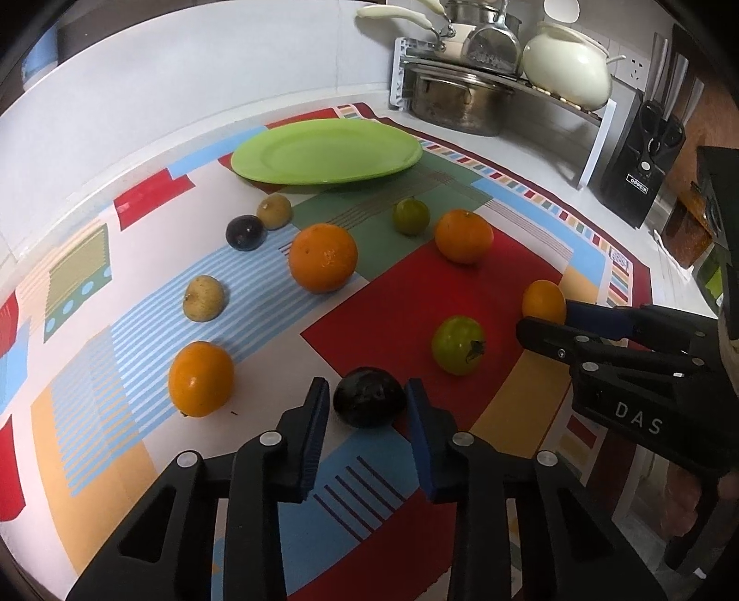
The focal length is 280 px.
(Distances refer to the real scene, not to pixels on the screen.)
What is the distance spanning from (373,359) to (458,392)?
1.89 inches

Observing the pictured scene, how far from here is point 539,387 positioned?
0.139 meters

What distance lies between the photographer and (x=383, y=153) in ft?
0.961

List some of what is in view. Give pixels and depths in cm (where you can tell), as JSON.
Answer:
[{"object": "green plate", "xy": [326, 150], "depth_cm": 30.3}, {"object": "small green fruit", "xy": [410, 215], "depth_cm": 19.6}, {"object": "green tomato", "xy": [458, 345], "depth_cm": 12.8}, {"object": "knife block", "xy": [642, 160]}, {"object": "colourful mat", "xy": [407, 305], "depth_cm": 17.0}, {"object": "dark plum", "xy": [370, 403], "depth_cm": 11.1}]

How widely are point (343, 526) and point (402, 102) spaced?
0.648 meters

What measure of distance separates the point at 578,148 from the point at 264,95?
2.015 ft

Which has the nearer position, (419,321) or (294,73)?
(419,321)

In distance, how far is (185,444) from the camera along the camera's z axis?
0.112m

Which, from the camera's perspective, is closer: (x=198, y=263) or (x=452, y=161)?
(x=198, y=263)

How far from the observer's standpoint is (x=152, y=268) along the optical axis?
0.185 meters

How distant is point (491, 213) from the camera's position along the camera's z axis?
0.794 feet

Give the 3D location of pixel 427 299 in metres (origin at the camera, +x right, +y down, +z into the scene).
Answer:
(0.038, -0.009, 0.174)

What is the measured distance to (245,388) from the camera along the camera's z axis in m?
0.134

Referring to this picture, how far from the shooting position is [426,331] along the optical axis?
16.0 centimetres

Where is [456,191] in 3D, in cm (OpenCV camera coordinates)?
(9.2, -12.6, 26.3)

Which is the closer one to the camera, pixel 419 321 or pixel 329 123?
pixel 419 321

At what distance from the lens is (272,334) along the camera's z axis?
0.506 feet

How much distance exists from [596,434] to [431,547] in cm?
11.8
